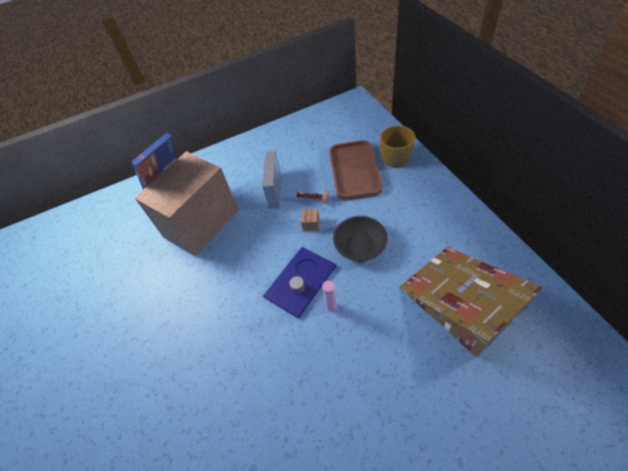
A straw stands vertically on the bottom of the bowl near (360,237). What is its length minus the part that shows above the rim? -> 2.3 centimeters
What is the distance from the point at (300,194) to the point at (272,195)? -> 6.2 centimeters
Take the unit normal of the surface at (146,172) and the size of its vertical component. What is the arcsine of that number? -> 20 deg
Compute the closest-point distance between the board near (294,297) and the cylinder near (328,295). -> 2.7 centimeters
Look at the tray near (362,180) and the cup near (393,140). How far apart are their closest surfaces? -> 1.4 centimeters
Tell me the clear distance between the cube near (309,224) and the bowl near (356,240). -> 3.8 centimeters
